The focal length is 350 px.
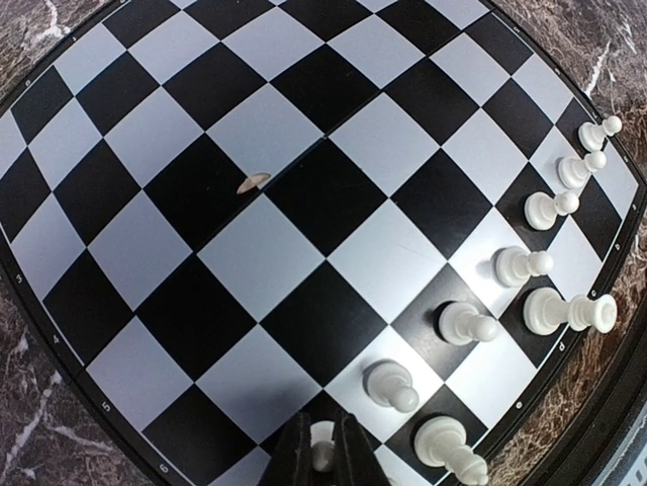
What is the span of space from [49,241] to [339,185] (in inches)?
4.62

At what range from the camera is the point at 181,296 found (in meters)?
0.112

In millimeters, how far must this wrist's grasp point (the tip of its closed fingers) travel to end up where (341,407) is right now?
20

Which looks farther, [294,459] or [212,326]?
[212,326]

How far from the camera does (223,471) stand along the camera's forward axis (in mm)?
105

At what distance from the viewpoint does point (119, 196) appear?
11.5 cm

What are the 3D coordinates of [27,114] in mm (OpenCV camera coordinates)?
(-136, -61, 117)

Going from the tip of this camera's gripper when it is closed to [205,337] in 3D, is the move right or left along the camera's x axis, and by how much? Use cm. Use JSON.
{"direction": "left", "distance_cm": 3.9}

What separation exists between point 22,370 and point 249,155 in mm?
148

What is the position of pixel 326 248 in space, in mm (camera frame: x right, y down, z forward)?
(4, 1, 118)

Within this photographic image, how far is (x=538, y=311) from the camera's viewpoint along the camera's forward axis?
0.113 metres

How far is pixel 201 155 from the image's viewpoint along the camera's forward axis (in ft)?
0.391

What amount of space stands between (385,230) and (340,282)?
24 millimetres

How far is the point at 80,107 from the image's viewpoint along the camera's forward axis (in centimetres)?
11.9

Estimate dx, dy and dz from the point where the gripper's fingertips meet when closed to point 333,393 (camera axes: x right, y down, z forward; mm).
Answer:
(4, -3, 19)

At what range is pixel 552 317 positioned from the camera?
0.353ft

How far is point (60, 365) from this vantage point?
105 millimetres

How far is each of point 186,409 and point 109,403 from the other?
0.032m

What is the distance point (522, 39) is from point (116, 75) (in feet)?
0.661

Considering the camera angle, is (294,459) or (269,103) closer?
(294,459)

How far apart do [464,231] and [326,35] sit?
99 millimetres

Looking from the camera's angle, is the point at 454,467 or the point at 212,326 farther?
the point at 212,326

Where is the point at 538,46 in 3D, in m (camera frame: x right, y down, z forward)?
(0.123, -0.109, 0.142)

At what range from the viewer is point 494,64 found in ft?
0.445

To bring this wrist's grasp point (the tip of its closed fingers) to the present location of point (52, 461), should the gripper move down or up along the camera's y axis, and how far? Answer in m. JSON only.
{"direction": "down", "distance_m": 0.051}
